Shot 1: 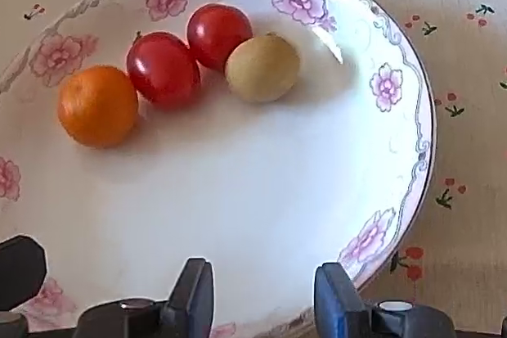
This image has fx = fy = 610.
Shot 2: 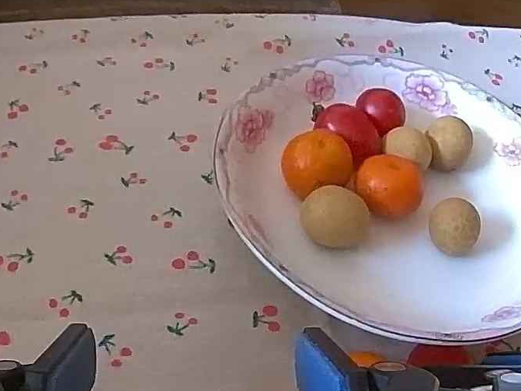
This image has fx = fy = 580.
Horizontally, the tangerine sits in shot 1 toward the left.
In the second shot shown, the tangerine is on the right.
